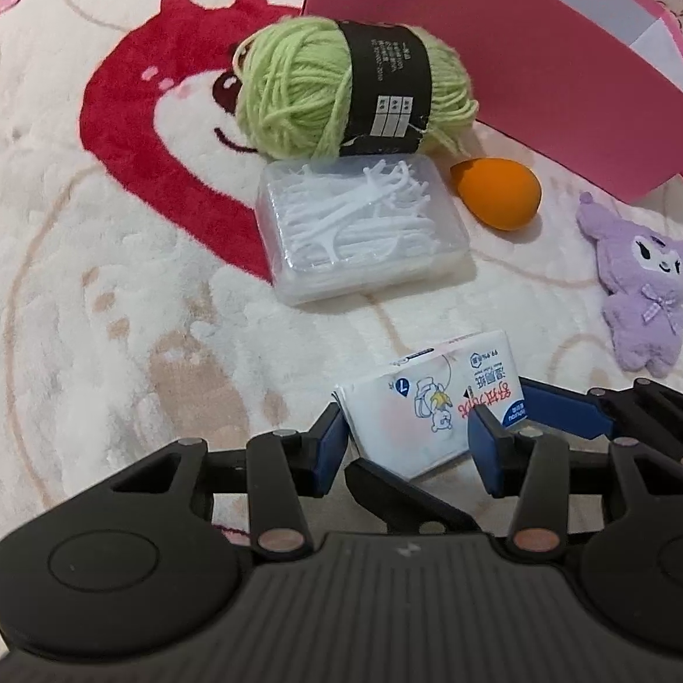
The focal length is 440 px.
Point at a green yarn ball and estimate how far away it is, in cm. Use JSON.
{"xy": [292, 67], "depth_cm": 15.6}
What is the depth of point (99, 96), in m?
0.176
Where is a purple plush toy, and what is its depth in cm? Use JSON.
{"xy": [645, 269], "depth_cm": 24.2}
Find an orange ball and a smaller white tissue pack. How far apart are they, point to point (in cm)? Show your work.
Orange ball: pixel (499, 191), depth ~ 22.7 cm
Smaller white tissue pack: pixel (406, 414), depth ~ 15.1 cm
Offset in the image plane ~ 11.4 cm
Depth offset = 22.7 - 15.1 = 7.6 cm
Distance = sqrt(offset in the image plane**2 + depth offset**2) = sqrt(11.4**2 + 7.6**2) = 13.7 cm
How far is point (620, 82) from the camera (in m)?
0.215
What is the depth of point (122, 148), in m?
0.172
